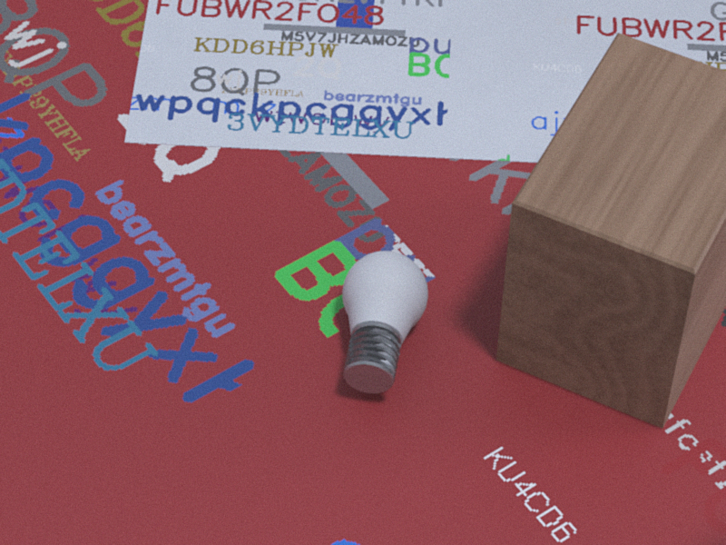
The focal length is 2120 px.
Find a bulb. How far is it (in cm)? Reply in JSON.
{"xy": [380, 316], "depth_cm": 56.1}
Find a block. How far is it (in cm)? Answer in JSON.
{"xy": [622, 235], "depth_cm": 51.7}
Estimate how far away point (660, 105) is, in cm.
54.5
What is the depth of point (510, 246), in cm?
53.7
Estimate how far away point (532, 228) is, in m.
0.528
